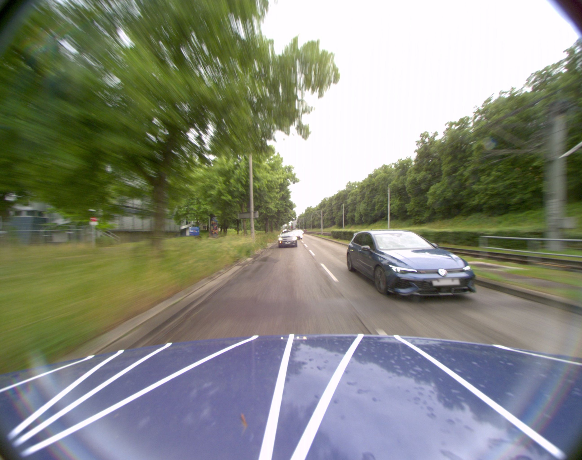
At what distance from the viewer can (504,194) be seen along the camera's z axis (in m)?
26.2

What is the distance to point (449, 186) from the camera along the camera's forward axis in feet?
111

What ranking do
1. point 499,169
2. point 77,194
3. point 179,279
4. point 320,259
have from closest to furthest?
point 179,279, point 77,194, point 320,259, point 499,169

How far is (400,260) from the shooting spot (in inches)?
200

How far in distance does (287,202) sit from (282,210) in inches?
60.3

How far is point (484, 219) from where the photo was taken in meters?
28.6

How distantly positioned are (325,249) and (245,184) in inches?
312

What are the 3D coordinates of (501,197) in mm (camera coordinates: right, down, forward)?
(27025, -4515, 26368)

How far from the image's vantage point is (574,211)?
67.3 ft

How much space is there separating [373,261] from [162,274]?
5079 mm

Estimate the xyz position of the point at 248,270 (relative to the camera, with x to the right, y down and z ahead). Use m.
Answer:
(-1.82, 1.59, 8.55)

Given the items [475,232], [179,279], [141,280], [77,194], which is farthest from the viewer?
[475,232]

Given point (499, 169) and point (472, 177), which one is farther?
point (472, 177)

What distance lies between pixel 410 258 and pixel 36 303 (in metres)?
6.84

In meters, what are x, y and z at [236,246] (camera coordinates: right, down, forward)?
(-2.74, 0.67, 10.06)

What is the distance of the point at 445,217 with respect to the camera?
35.8 meters

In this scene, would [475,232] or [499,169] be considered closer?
[475,232]

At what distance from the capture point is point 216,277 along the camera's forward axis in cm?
633

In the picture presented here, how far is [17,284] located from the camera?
11.7 feet

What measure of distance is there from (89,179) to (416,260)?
850 cm

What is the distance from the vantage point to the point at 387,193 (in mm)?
54146

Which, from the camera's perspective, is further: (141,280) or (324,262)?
(324,262)

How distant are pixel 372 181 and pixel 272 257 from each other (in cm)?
5949
